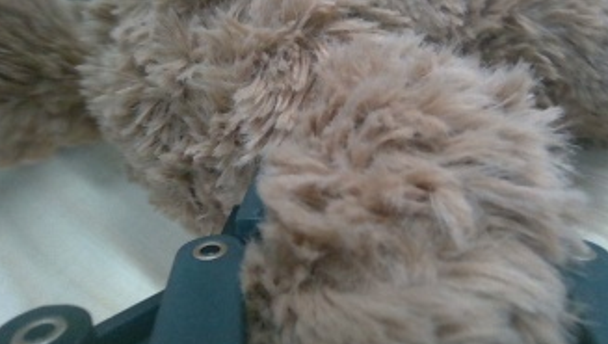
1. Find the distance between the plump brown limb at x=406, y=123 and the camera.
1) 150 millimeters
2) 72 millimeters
2) 72 millimeters
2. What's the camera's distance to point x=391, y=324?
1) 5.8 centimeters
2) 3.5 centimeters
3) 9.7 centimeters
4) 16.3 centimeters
1) 5.8 centimeters
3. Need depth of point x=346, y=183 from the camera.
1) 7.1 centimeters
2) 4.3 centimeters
1) 7.1 centimeters
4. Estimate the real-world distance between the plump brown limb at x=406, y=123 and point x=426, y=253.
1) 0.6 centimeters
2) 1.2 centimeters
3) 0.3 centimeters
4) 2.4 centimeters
4) 2.4 centimeters
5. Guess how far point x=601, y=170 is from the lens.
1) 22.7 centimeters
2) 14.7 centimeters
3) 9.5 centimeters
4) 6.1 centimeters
2) 14.7 centimeters
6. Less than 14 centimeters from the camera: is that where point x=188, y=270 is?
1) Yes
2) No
1) Yes
